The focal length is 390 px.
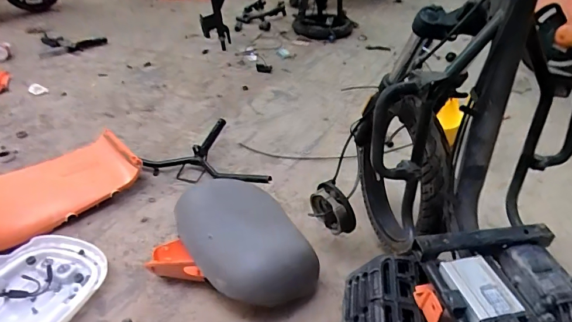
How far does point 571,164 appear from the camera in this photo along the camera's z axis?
1313 millimetres

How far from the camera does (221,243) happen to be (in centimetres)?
79.2

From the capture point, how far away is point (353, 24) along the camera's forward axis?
2.172 m

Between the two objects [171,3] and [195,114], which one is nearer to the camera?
[195,114]

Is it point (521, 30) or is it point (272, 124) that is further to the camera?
point (272, 124)

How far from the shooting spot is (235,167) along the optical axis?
47.43 inches

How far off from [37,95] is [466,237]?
4.904ft

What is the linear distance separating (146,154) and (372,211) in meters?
0.735

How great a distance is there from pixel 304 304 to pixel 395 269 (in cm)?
27.4

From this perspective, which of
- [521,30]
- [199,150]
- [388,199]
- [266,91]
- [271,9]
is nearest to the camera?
[521,30]

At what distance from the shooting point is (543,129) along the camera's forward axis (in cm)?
62.7

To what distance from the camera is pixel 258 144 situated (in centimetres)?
132.2

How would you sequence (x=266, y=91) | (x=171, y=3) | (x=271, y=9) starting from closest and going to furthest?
(x=266, y=91)
(x=171, y=3)
(x=271, y=9)

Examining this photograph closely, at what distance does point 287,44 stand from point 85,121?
103.7 centimetres

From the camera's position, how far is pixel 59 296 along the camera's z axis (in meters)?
0.826

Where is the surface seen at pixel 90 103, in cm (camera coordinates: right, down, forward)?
(-72.2, -21.1, 145.3)

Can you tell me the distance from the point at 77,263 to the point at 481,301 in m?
0.817

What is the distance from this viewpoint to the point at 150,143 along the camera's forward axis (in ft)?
4.249

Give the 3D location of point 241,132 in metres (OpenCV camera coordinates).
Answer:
(-0.157, -0.102, 1.383)

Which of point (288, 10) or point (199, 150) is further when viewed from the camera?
point (288, 10)

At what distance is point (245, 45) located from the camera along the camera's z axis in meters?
1.824

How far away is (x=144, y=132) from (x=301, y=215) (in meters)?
0.641

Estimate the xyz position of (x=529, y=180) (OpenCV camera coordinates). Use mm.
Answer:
(767, 60, 1237)
